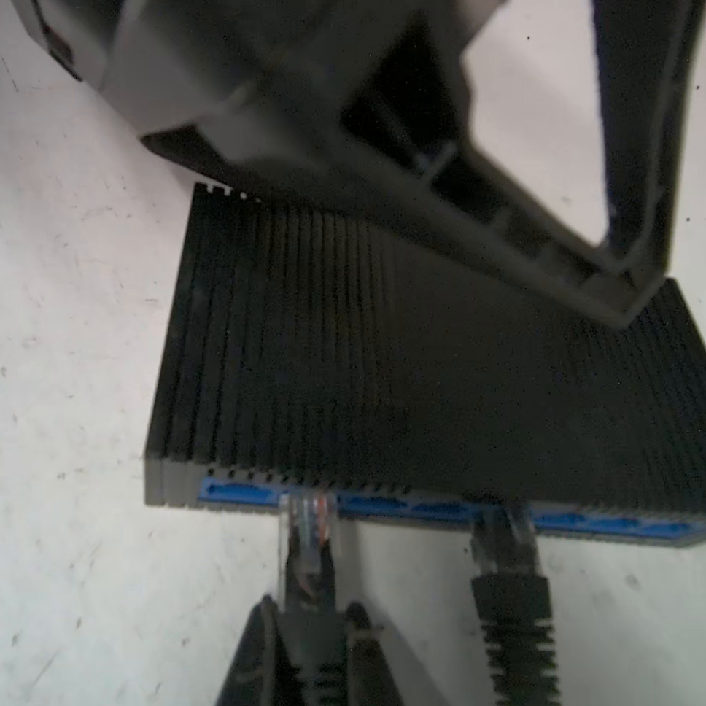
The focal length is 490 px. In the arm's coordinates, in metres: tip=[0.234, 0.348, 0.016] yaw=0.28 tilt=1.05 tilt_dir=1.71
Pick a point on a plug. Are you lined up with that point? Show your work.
Plug: pixel (305, 545)
Where the gripper would land if lowered straight down: (303, 627)
Error right in the image ≈ -0.001 m
Error up in the image ≈ 0.013 m
Image right, in the arm's axes = (cos(yaw), sin(yaw)) = (cos(0.28), sin(0.28)) = (0.961, 0.276)
Image up, in the arm's axes = (-sin(yaw), cos(yaw)) = (-0.276, 0.961)
Move = error right * image right + error up * image up = -0.001 * (0.961, 0.276) + 0.013 * (-0.276, 0.961) = (-0.005, 0.012) m
Target = tip + move = (0.234, 0.348) + (-0.005, 0.012) = (0.229, 0.360) m
Length of the move = sqrt((-0.005)^2 + 0.012^2) = 0.013 m
Lined up (within 0.02 m)? 0.013 < 0.02, so yes
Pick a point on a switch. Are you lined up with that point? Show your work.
Switch: pixel (445, 385)
Where the gripper would land if lowered straight down: (303, 627)
Error right in the image ≈ 0.028 m
Error up in the image ≈ 0.044 m
Image right, in the arm's axes = (cos(yaw), sin(yaw)) = (cos(0.28), sin(0.28)) = (0.961, 0.276)
Image up, in the arm's axes = (-sin(yaw), cos(yaw)) = (-0.276, 0.961)
Move = error right * image right + error up * image up = 0.028 * (0.961, 0.276) + 0.044 * (-0.276, 0.961) = (0.015, 0.050) m
Target = tip + move = (0.234, 0.348) + (0.015, 0.050) = (0.249, 0.398) m
Length of the move = sqrt(0.015^2 + 0.050^2) = 0.052 m
Lined up (within 0.02 m)? 0.052 >= 0.02, so no
